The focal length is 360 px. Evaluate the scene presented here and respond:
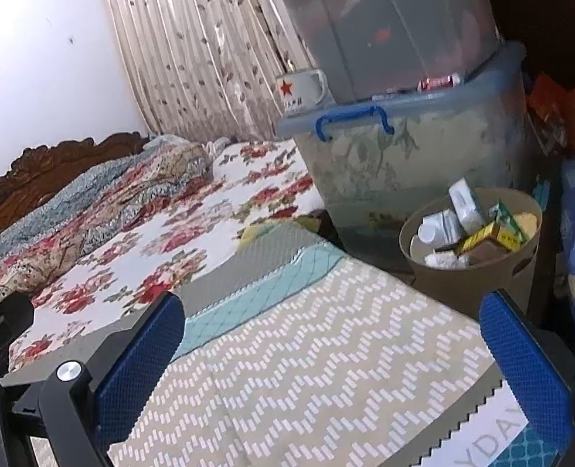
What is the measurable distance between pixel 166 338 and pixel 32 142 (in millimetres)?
2610

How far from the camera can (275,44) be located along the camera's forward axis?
139.8 centimetres

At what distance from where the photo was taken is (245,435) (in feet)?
0.956

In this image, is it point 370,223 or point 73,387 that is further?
point 370,223

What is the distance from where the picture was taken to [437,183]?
1.901ft

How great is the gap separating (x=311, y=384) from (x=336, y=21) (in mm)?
605

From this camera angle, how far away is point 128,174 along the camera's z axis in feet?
6.586

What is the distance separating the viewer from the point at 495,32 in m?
0.694

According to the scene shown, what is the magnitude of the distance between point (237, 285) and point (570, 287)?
0.559 meters

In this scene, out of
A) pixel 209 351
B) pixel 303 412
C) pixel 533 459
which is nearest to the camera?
pixel 533 459

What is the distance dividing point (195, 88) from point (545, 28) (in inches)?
69.21

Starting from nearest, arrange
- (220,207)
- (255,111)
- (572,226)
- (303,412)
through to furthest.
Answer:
(303,412) < (572,226) < (220,207) < (255,111)

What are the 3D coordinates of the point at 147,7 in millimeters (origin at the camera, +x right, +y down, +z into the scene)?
(-929, -1371, 1826)

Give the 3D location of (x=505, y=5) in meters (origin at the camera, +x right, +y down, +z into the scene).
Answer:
(0.779, -0.825, 0.942)

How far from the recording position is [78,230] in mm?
1504

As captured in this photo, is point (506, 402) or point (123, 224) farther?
point (123, 224)

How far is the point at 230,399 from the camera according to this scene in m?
0.340

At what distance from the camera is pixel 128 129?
246.2 centimetres

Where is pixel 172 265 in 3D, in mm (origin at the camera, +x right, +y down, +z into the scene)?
(-313, 90, 943)

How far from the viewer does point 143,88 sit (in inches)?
90.79

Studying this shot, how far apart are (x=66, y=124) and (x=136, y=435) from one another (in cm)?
247.9

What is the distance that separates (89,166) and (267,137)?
4.415 ft

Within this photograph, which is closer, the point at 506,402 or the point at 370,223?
the point at 506,402
